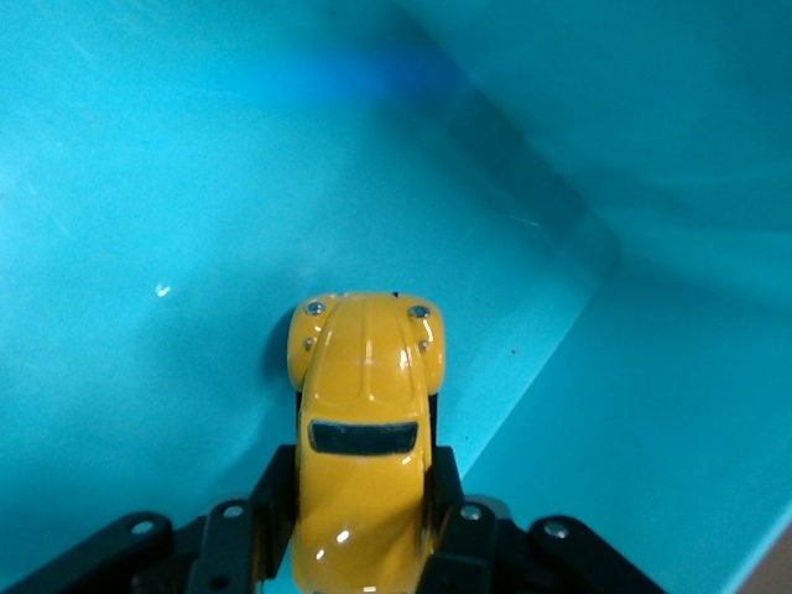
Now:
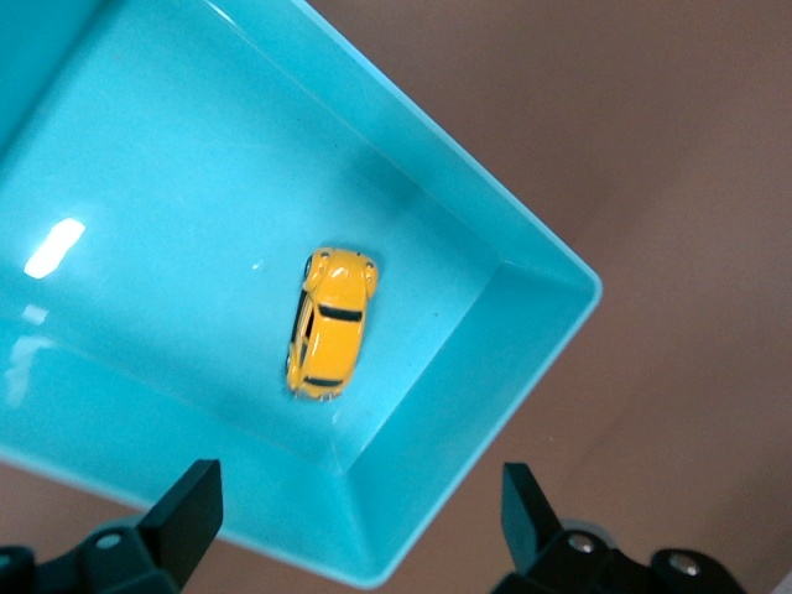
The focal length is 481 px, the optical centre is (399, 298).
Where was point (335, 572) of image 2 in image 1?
out of view
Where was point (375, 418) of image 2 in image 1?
hidden
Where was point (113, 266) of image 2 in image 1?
out of view
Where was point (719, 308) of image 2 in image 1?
out of view
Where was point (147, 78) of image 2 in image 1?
out of view
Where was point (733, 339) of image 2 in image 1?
out of view
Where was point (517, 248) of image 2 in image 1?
[684, 232]
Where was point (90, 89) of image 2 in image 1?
out of view
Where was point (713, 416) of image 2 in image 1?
out of view
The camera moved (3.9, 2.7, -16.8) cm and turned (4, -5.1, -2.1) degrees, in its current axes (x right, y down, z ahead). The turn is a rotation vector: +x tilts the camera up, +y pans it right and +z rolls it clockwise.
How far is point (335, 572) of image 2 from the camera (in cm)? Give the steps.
Same point in image 1: out of view, so can't triangulate
Estimated depth ≈ 29.6 cm
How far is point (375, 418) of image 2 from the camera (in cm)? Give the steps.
Same point in image 1: hidden, so can't triangulate
Estimated depth ≈ 38.9 cm
